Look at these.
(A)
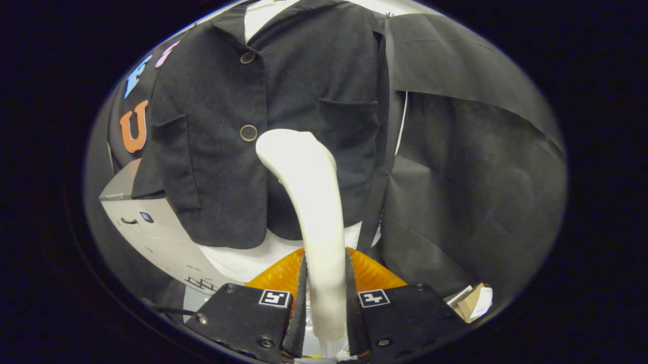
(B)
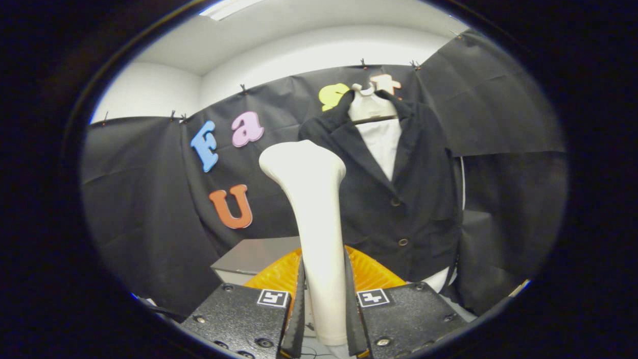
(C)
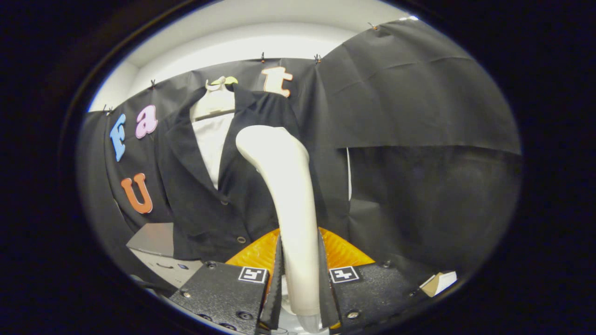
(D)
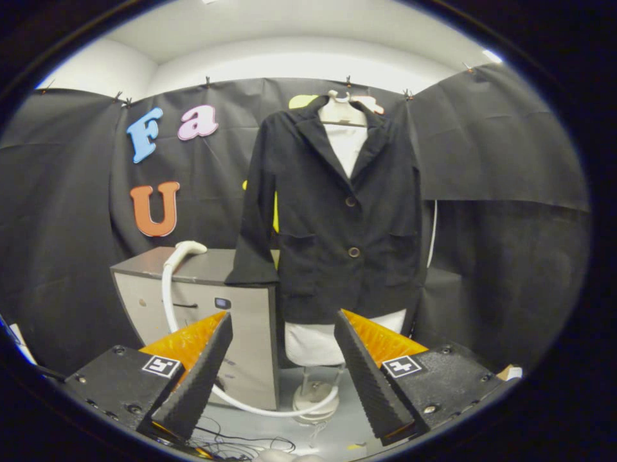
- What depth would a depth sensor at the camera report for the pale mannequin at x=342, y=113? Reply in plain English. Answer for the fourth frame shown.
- Somewhere near 0.460 m.
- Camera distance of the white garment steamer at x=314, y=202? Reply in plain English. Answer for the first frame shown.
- Close to 0.122 m.
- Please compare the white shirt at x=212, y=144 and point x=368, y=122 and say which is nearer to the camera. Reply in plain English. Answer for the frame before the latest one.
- The white shirt at x=212, y=144 is closest.
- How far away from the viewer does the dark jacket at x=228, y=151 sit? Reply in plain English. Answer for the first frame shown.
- It's about 0.170 m away.
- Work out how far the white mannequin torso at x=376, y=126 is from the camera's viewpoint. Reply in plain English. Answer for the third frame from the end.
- Roughly 0.364 m from the viewpoint.
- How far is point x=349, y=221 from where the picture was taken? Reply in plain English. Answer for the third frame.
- I'd say 0.930 m.
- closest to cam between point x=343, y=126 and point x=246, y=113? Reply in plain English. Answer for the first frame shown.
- That's point x=246, y=113.
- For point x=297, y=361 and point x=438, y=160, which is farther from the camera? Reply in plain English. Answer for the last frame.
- Point x=438, y=160, it's more distant.
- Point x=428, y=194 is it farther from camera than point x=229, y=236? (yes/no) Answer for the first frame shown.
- Yes.
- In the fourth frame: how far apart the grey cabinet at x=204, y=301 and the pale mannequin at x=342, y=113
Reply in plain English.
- It comes to 0.663 m.
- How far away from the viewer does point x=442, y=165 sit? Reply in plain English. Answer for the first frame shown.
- 0.586 m, roughly.
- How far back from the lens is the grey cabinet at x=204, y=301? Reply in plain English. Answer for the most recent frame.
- Around 0.438 m.
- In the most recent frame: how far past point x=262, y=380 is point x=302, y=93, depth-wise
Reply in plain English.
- Point x=302, y=93 is farther by 0.326 m.
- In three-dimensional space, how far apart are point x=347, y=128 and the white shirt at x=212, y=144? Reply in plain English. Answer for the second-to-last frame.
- Straight line: 0.655 m.
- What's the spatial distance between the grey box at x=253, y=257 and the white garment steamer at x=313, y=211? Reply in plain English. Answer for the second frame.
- That's roughly 0.579 m.
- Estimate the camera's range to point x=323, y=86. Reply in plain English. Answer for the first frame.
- Maybe 0.172 m.
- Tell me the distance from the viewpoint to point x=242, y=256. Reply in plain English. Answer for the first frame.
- About 0.245 m from the camera.
